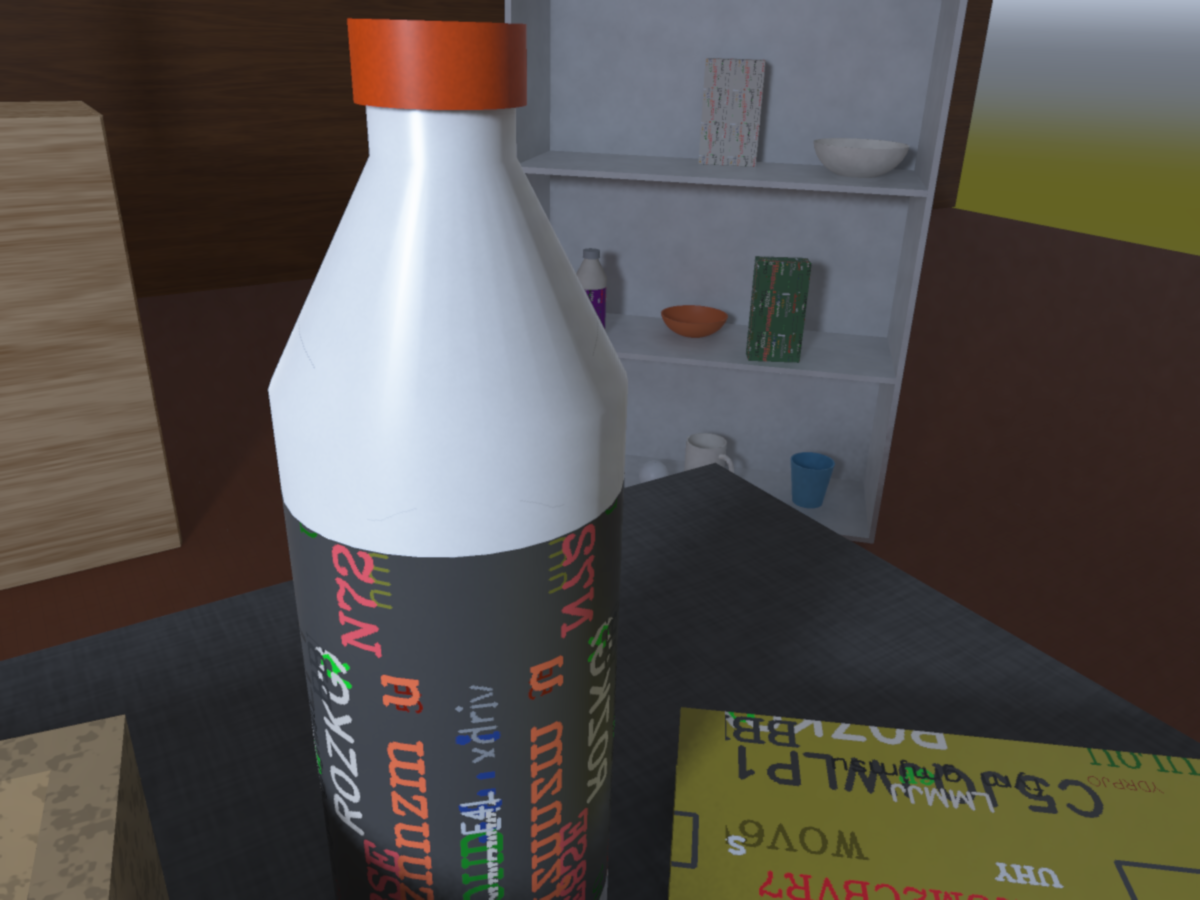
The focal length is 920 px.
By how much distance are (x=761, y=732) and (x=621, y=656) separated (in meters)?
0.080

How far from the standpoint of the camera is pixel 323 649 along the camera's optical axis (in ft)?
0.589

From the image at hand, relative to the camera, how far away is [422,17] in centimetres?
307.8

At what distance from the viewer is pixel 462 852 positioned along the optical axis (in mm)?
190

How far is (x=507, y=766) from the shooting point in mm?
183

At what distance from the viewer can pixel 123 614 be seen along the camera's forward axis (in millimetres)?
1380

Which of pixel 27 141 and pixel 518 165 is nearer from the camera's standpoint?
pixel 518 165

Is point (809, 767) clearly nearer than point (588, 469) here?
No

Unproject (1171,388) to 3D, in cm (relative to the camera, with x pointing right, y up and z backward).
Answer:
(149.3, 16.1, -240.8)

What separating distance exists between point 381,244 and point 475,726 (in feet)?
0.299

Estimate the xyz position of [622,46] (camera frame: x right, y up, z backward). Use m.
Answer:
(0.039, 0.703, -1.606)

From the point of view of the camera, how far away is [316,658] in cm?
18.4

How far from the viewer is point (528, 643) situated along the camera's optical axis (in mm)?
173

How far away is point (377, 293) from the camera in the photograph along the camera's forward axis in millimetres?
154

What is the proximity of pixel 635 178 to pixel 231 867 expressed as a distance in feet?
4.398

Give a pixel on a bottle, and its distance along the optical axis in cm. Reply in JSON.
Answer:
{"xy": [454, 498], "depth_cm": 15.6}

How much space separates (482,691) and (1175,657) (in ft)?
4.872

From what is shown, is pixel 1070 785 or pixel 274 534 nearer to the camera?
pixel 1070 785
